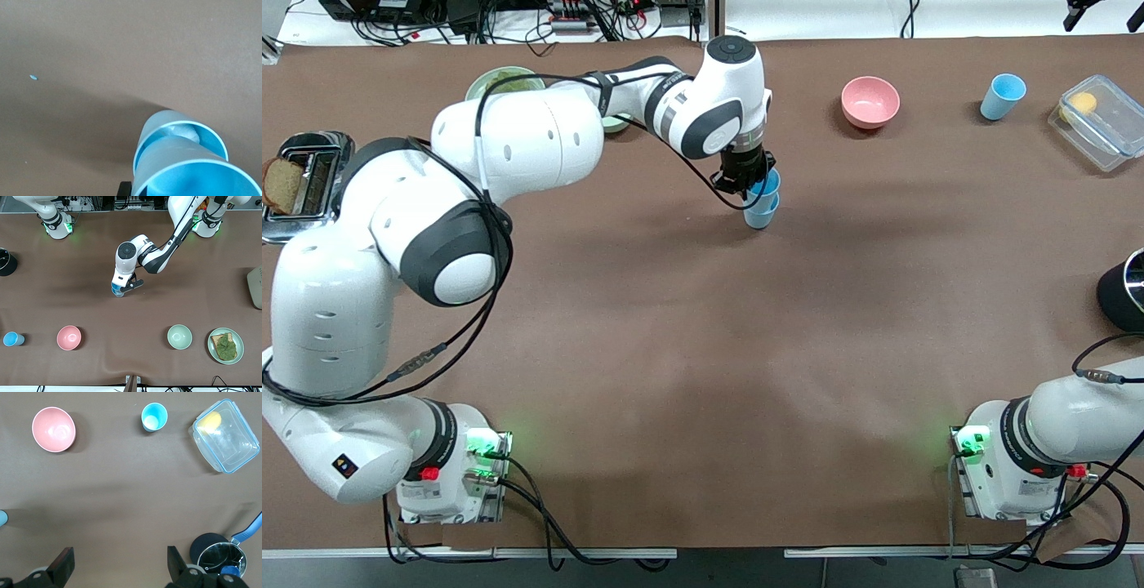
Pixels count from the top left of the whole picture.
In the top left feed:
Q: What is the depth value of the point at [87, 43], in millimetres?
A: about 251mm
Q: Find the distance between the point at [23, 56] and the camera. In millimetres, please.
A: about 254mm
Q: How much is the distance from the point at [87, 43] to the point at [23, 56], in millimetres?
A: about 66mm
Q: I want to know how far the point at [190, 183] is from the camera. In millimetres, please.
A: about 204mm
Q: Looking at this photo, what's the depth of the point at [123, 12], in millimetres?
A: about 245mm
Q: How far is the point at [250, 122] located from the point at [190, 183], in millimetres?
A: about 110mm
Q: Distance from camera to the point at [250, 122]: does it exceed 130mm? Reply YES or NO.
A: YES
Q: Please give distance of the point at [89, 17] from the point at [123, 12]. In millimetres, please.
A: about 33mm
